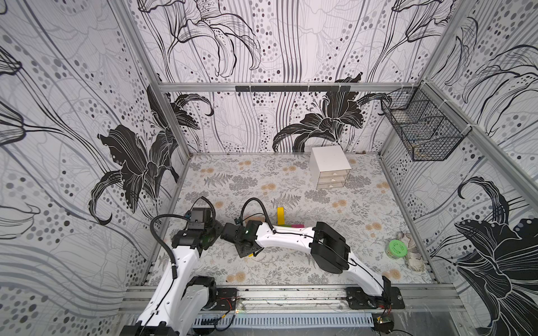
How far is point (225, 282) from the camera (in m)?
0.80
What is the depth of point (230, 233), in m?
0.68
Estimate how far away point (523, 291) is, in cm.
55.7
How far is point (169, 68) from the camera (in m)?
0.89
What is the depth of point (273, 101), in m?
1.02
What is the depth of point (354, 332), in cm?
68.9
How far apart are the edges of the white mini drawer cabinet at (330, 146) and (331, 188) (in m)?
0.22
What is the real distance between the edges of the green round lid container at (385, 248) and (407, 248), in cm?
8.4
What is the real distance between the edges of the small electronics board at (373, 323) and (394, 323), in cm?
7.4
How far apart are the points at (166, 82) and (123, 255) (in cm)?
74.0
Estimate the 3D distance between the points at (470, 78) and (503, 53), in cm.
10.8
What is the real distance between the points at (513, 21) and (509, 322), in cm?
86.7
